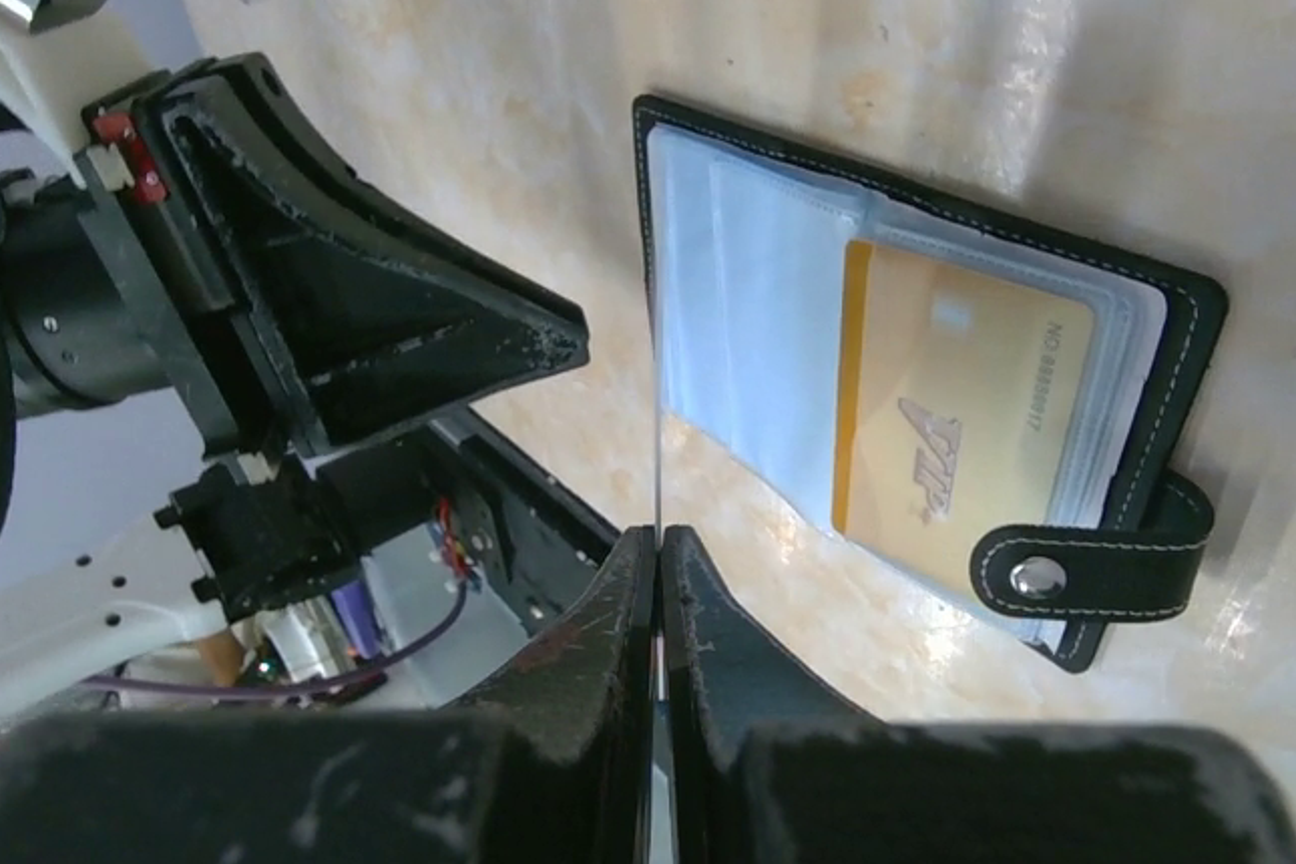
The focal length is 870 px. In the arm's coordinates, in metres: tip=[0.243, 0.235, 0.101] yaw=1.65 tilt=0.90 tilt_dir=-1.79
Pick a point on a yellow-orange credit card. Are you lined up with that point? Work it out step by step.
Yellow-orange credit card: pixel (969, 435)
Going straight down, the gripper lands at: (936, 384)
Error right in the picture ≈ 0.009 m
Error up in the picture ≈ -0.009 m
Picture right, in the arm's axes = (cos(yaw), sin(yaw)) = (cos(1.65), sin(1.65)) = (-0.079, 0.997)
Picture up, in the arm's axes = (-sin(yaw), cos(yaw)) = (-0.997, -0.079)
Move = error right * picture right + error up * picture up = 0.009 * (-0.079, 0.997) + (-0.009) * (-0.997, -0.079) = (0.008, 0.010) m
Target = tip + move = (0.243, 0.235) + (0.008, 0.010) = (0.251, 0.245) m
Length of the move = sqrt(0.008^2 + 0.010^2) = 0.013 m
Lined up (within 0.02 m)? 0.013 < 0.02, so yes
